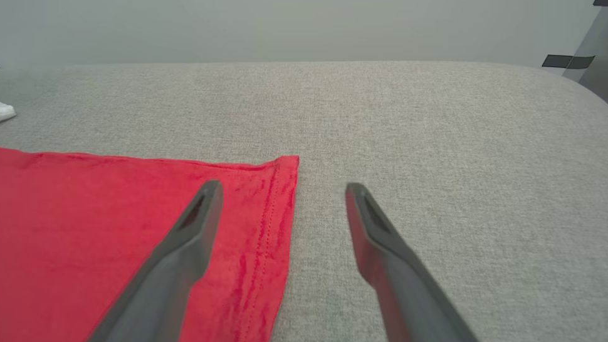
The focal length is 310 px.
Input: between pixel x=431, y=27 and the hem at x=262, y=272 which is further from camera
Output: That would be pixel x=431, y=27.
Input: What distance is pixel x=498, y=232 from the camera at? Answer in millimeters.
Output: Looks like 190 millimeters.
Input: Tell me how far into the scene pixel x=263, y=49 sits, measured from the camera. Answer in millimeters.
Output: 539 millimeters, roughly.
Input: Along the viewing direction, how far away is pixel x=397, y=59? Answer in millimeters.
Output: Maybe 526 millimeters.
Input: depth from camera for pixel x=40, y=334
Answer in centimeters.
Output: That's 14.0 centimeters.
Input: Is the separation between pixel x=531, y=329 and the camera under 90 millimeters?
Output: no
